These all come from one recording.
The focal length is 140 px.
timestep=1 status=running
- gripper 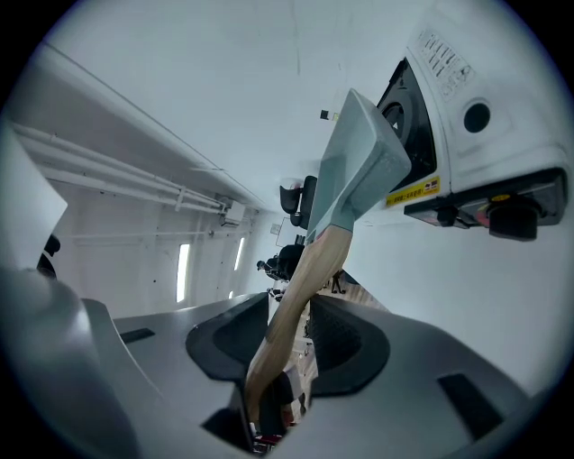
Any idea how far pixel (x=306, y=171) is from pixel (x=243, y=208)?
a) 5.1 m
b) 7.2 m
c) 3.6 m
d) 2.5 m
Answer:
c)
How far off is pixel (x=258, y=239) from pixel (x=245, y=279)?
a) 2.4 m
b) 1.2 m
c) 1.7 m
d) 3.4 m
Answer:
c)
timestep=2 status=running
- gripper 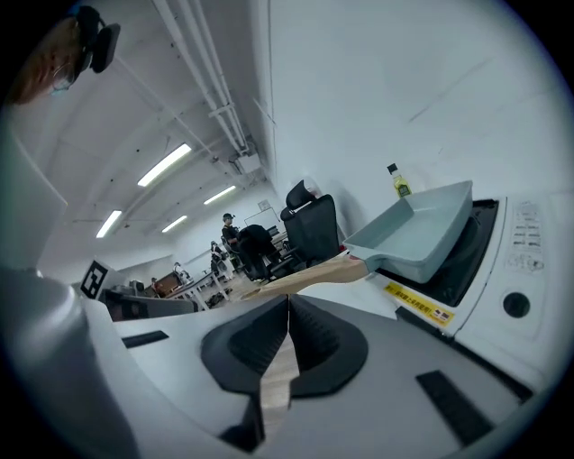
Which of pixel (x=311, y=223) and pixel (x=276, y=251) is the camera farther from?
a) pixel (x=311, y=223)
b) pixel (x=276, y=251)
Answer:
b)
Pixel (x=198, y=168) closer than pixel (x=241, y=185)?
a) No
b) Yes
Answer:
b)
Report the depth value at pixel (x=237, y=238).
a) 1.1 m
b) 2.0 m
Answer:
b)
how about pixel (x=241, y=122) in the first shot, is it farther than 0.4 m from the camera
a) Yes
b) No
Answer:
a)
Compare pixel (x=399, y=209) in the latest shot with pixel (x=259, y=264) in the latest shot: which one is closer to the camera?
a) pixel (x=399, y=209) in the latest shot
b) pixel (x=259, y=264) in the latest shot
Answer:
a)
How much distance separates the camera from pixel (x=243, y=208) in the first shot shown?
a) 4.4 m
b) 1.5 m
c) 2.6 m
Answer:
a)
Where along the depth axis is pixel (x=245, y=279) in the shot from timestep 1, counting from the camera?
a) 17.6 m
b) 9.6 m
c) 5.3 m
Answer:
c)
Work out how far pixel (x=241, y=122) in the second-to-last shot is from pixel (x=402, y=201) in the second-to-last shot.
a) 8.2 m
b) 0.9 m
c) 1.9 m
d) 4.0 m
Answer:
b)
